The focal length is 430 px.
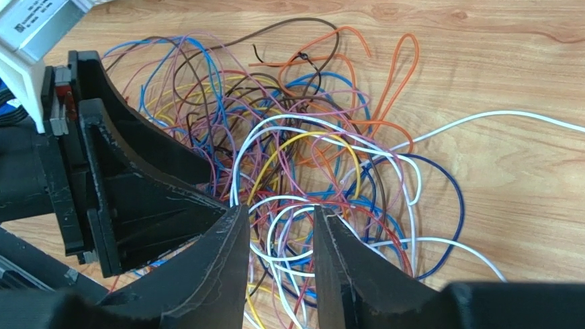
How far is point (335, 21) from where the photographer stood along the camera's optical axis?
1.021 ft

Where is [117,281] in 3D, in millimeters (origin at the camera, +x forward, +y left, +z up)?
(374, 154, -103)

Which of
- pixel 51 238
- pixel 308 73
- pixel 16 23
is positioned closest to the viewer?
pixel 16 23

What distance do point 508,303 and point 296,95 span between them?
28.7 cm

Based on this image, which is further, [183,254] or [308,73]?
[308,73]

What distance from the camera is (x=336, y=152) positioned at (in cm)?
29.1

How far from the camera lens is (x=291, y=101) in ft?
1.029

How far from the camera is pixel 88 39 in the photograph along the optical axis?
0.452 metres

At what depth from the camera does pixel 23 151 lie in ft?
0.715

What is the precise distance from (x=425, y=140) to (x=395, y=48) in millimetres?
66

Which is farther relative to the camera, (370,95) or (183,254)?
(370,95)

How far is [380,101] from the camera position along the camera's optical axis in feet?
0.936

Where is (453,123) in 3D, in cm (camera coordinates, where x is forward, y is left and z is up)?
(26.1, -9.6, 2.4)

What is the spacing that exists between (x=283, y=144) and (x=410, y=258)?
108 mm

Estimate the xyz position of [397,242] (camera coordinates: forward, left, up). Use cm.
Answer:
(26.2, -6.3, -4.7)

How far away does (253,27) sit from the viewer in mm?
346

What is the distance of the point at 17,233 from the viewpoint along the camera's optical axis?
0.460 m

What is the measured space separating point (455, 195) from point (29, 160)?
0.234 metres

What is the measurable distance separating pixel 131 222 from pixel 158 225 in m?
0.017

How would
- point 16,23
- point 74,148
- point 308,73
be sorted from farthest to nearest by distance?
point 308,73 > point 74,148 > point 16,23

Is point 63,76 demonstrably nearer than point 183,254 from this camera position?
No

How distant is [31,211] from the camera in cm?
22.6

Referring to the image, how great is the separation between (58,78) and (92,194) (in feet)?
0.217
